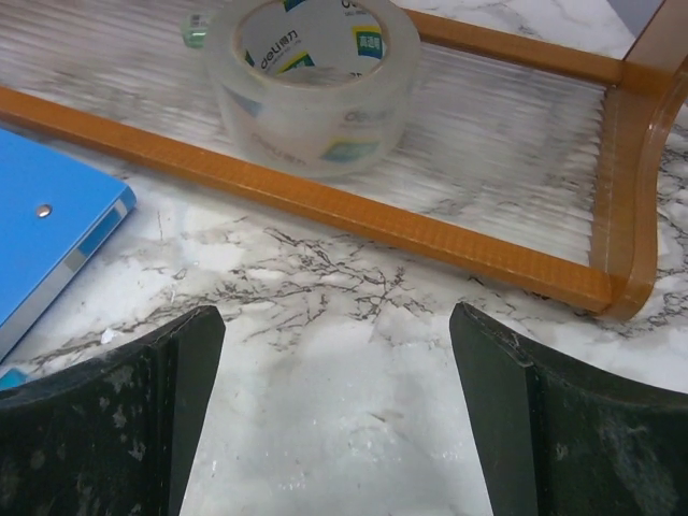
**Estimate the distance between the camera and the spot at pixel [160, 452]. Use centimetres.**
10.3 cm

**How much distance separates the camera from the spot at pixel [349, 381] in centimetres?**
19.5 cm

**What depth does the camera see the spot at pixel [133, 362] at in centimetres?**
9.3 cm

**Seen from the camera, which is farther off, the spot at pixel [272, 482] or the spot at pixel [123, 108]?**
the spot at pixel [123, 108]

